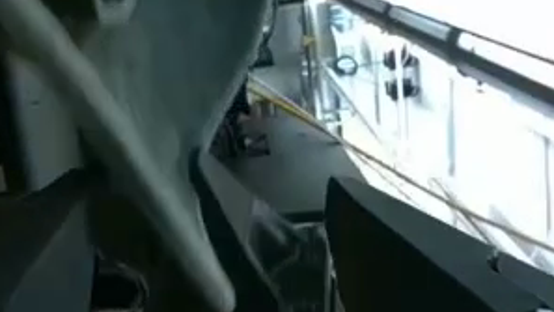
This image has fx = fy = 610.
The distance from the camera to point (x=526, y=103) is 247.6 centimeters.
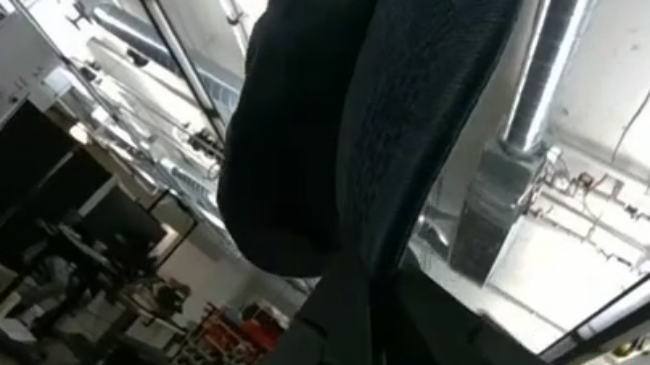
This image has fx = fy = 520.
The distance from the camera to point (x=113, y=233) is 471.5 centimeters.
